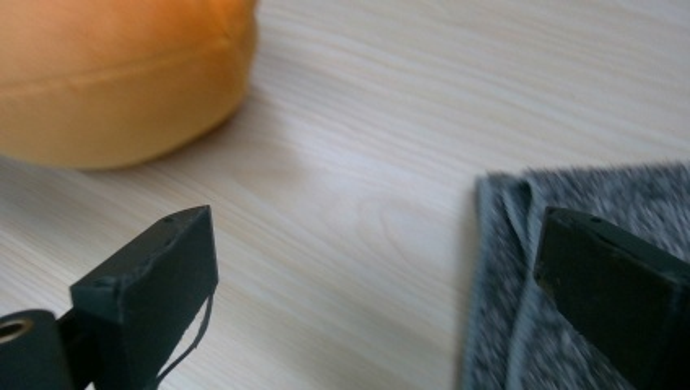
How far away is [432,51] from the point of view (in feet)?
0.793

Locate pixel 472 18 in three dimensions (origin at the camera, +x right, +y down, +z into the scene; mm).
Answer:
(93, -128, 255)

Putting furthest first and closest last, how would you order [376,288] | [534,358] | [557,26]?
1. [557,26]
2. [376,288]
3. [534,358]

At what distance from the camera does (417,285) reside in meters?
0.175

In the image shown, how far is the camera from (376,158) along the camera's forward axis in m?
0.206

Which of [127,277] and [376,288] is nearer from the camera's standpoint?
[127,277]

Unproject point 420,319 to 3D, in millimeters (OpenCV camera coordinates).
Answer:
(36, 59, 168)

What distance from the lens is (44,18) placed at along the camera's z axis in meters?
0.127

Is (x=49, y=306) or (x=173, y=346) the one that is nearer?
(x=173, y=346)

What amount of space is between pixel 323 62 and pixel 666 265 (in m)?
0.217

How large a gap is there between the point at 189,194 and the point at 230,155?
3.2 centimetres

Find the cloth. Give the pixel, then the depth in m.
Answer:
[506, 325], 0.155 m

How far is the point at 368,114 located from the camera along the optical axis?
0.220 m

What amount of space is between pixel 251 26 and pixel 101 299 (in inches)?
5.93

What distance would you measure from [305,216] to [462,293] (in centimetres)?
8.9

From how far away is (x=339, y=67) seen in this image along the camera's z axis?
0.238 meters

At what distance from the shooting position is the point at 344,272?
179mm

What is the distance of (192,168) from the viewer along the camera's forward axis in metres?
0.207
